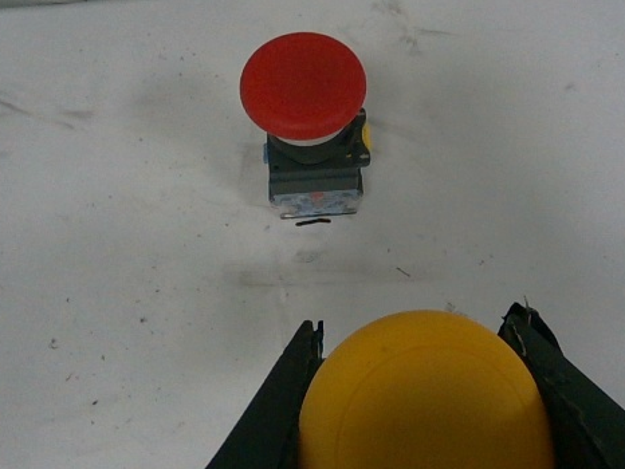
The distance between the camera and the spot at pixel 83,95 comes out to 24.8cm.
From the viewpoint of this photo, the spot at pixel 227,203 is 22.5cm away.
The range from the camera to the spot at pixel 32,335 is 21.2cm.
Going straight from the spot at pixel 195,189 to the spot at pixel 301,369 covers 15.7cm.
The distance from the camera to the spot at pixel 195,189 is 22.8cm.
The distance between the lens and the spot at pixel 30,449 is 19.9cm.
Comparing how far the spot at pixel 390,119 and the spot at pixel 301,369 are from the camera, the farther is the spot at pixel 390,119.
